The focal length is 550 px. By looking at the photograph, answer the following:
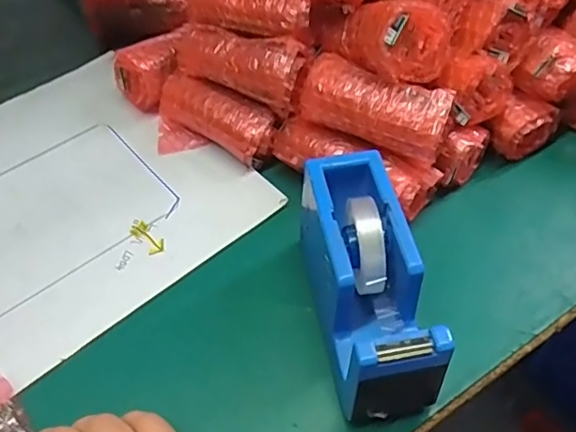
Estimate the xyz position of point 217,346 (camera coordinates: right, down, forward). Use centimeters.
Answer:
(-4.2, 7.8, 32.8)

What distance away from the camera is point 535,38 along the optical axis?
1.222ft

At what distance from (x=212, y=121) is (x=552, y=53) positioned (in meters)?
0.242

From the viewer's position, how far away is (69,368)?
0.320m

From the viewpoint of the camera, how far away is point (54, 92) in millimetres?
469

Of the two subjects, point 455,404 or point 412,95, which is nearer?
point 455,404

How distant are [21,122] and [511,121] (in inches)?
15.02

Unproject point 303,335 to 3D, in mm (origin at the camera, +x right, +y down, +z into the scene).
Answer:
(9, 72, 329)

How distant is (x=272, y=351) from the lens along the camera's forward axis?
324 mm

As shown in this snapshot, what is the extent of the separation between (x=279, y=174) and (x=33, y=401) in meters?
0.221

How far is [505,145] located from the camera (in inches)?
15.37

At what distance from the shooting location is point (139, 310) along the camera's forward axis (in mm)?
342

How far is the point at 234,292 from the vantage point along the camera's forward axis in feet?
1.145

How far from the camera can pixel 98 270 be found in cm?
36.2

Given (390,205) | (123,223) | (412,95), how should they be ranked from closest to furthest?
(390,205) → (412,95) → (123,223)

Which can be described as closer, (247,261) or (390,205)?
(390,205)

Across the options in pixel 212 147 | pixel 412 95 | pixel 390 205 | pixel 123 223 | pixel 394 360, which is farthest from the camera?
pixel 212 147

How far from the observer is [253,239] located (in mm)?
374

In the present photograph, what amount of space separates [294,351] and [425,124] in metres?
0.160

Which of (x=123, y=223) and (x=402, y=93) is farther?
(x=123, y=223)

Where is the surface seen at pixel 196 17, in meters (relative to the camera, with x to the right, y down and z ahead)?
(-0.069, -0.150, 0.413)

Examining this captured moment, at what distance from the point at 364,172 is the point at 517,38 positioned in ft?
0.515

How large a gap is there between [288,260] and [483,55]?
0.618 ft
